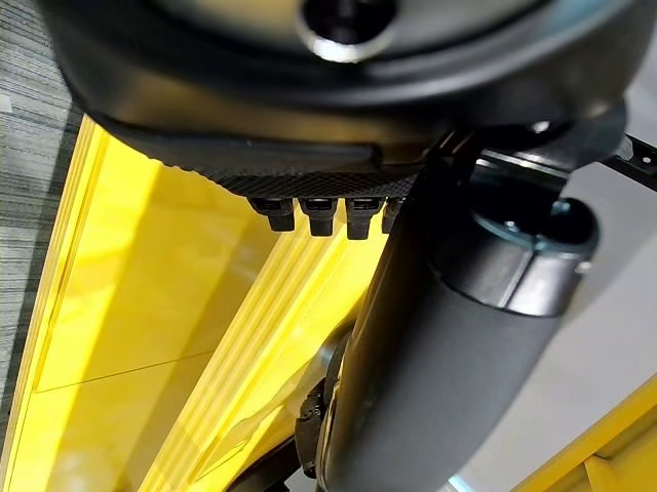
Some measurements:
* **larger camera distance the spot at <29, 159> or the spot at <277, 306>:** The spot at <29, 159>
* **how much farther the spot at <296, 332> is than the spot at <380, 377>:** 20.8 centimeters
* **farther of the spot at <90, 140> and the spot at <107, 214>:** The spot at <107, 214>
